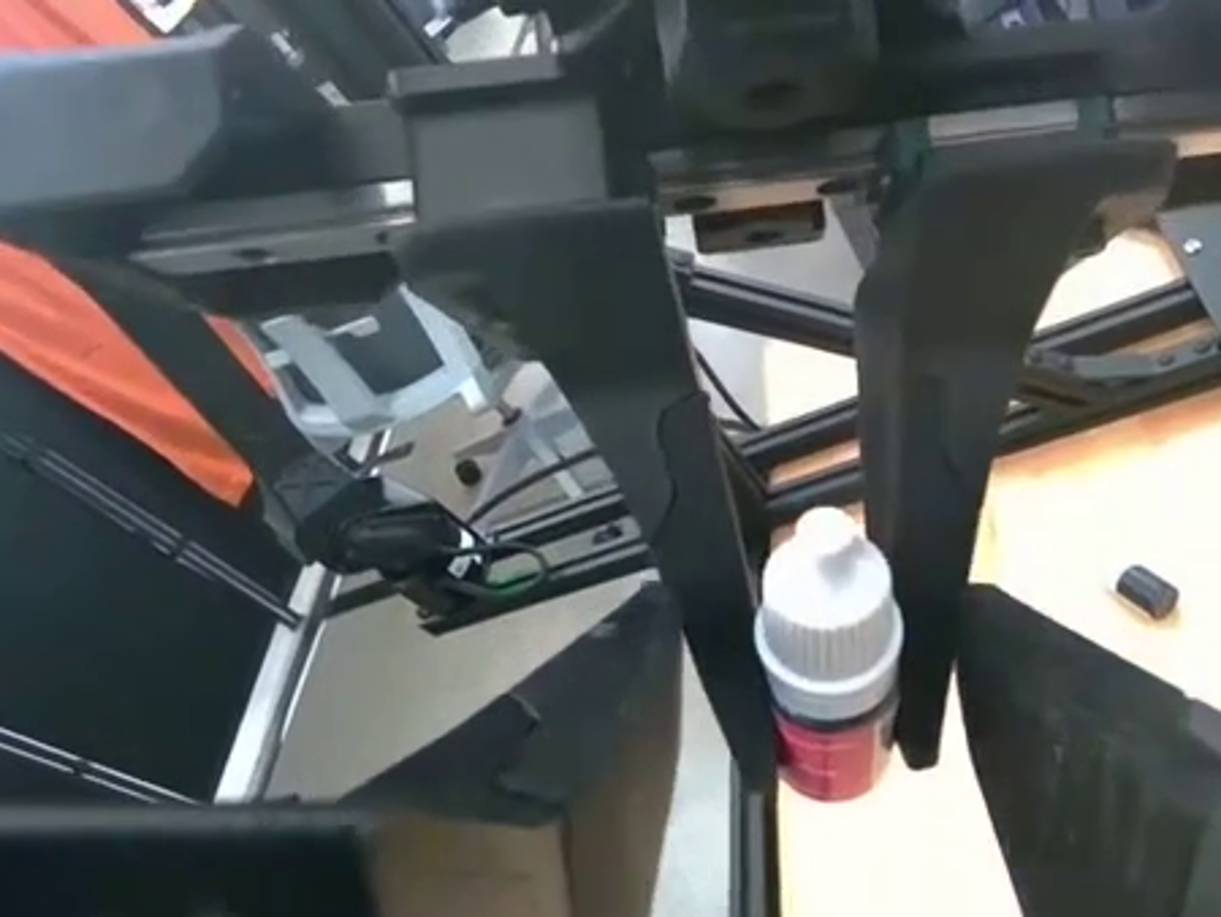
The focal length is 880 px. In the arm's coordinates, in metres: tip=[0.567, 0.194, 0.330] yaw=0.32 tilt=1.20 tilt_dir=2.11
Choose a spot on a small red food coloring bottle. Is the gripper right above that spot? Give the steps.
Small red food coloring bottle: at (828, 695)
Spot straight below the gripper: (828, 633)
Gap right in the image ≈ -0.003 m
Gap up in the image ≈ -0.004 m
Image right, in the arm's axes = (cos(yaw), sin(yaw)) = (cos(0.32), sin(0.32)) = (0.949, 0.315)
Image up, in the arm's axes = (-sin(yaw), cos(yaw)) = (-0.315, 0.949)
Move = gap right * image right + gap up * image up = -0.003 * (0.949, 0.315) + (-0.004) * (-0.315, 0.949) = (-0.002, -0.005) m
New position = tip + move = (0.567, 0.194) + (-0.002, -0.005) = (0.565, 0.189) m
Length of the move = sqrt((-0.002)^2 + (-0.005)^2) = 0.005 m
Lined up (within 0.02 m)? 0.005 < 0.02, so yes
